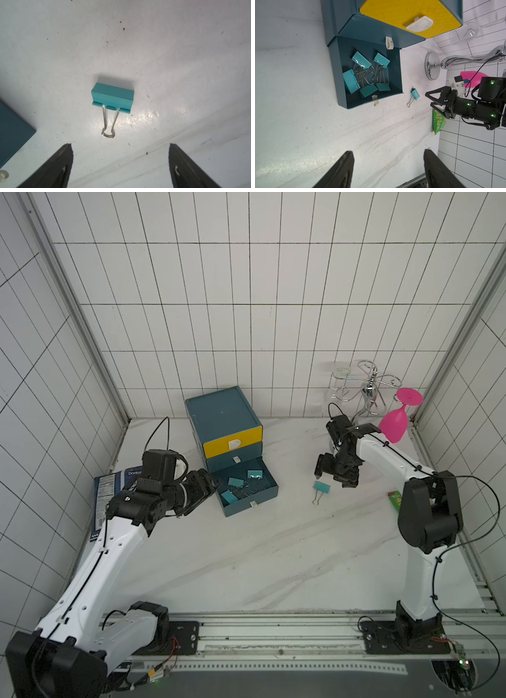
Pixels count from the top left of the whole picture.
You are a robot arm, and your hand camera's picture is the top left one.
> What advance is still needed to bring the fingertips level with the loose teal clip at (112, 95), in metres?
Estimated 0.056 metres.
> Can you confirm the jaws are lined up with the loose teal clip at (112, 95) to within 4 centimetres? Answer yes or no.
yes
